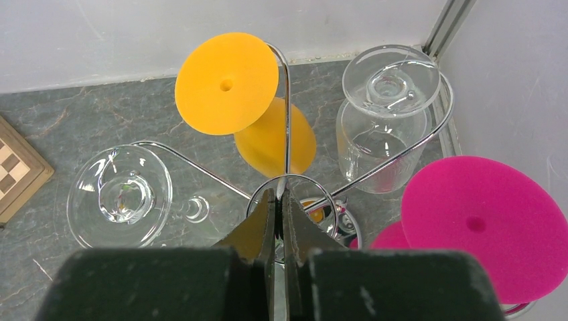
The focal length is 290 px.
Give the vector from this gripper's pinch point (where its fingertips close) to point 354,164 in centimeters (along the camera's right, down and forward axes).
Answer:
(11.5, -1.2, 30.9)

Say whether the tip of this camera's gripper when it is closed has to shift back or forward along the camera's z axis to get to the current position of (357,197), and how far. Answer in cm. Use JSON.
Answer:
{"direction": "forward", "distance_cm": 34.6}

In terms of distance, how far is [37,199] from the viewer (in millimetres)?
570

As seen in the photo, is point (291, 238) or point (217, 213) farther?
point (217, 213)

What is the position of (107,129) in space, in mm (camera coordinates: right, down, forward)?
(-367, -68, 601)

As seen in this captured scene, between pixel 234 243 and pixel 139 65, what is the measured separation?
0.642 meters

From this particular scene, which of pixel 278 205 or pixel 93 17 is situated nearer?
pixel 278 205

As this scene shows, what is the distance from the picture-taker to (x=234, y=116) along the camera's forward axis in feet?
0.619

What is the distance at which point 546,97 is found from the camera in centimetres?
33.8

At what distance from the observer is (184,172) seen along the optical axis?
0.550 metres

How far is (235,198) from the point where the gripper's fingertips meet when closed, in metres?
0.385

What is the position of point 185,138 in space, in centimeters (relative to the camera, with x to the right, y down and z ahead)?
(-19.3, -4.5, 57.2)

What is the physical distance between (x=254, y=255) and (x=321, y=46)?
1.889ft

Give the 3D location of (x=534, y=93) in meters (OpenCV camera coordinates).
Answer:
(0.311, -0.084, 0.353)

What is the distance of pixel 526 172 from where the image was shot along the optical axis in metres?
0.378

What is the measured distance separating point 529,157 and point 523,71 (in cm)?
11.1

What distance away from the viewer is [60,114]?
0.628 metres

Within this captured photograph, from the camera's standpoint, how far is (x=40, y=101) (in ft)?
2.118

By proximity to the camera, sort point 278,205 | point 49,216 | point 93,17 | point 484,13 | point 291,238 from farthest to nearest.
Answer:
point 49,216
point 93,17
point 484,13
point 278,205
point 291,238

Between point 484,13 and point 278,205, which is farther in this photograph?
point 484,13

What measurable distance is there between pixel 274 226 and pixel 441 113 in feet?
1.742

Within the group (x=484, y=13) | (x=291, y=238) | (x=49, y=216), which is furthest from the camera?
(x=49, y=216)

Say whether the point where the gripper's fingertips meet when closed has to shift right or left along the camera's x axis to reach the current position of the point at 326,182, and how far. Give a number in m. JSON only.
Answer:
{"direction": "right", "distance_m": 0.078}

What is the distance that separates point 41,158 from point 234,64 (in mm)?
609

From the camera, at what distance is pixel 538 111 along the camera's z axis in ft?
1.152

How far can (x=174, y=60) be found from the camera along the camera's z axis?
59.8 centimetres

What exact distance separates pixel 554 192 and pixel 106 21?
0.704 meters
